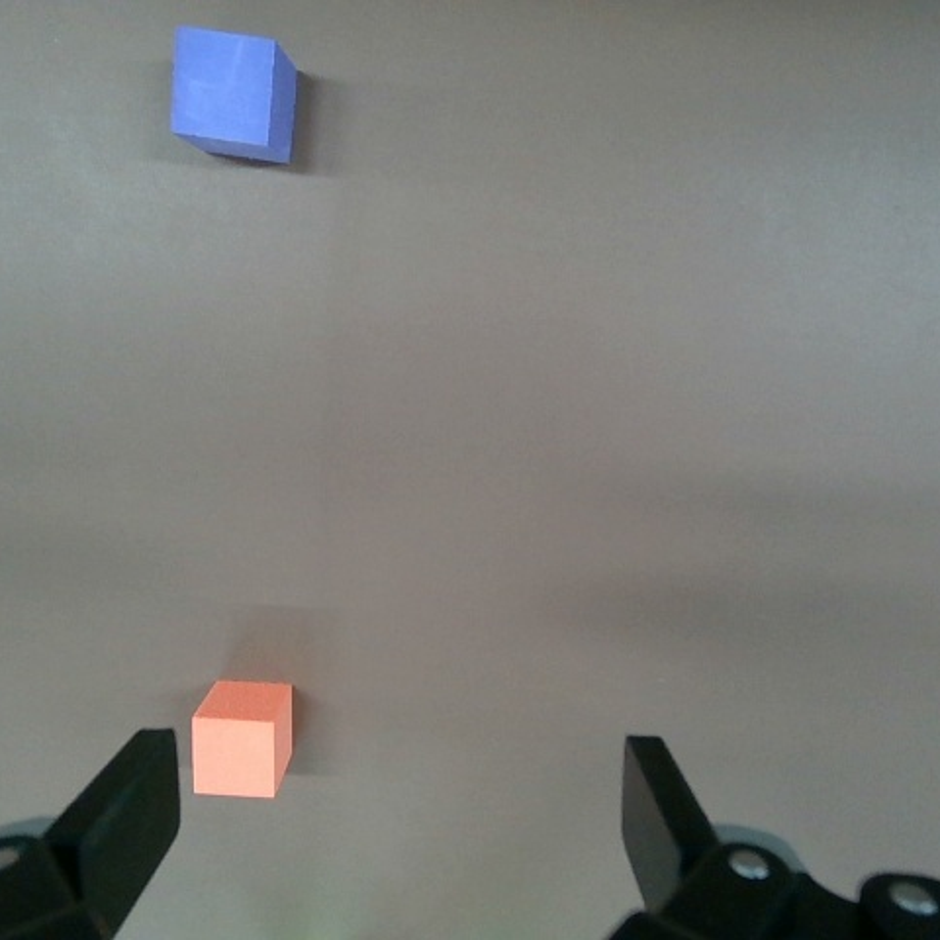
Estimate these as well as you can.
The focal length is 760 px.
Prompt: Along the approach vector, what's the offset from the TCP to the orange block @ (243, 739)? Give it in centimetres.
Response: 36.7 cm

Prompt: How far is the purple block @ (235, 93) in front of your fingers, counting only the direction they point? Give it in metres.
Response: 0.322 m

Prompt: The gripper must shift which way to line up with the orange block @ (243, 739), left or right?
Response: left

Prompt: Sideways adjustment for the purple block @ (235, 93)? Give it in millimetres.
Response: 119 mm left

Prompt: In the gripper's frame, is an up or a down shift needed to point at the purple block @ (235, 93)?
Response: up

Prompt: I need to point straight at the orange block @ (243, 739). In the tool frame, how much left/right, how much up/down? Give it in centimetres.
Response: 14.1 cm left and 17.7 cm down

